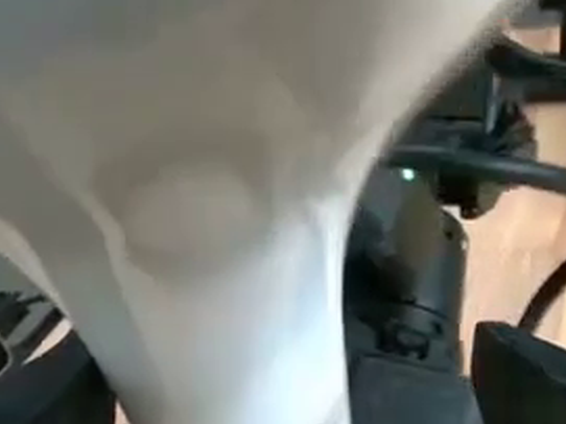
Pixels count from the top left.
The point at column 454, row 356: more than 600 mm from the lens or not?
no
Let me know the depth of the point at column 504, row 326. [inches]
4.1 in
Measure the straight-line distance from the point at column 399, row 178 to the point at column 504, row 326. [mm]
148 mm
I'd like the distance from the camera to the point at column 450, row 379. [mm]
227 mm
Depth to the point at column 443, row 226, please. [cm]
28.9 cm
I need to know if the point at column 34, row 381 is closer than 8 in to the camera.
yes
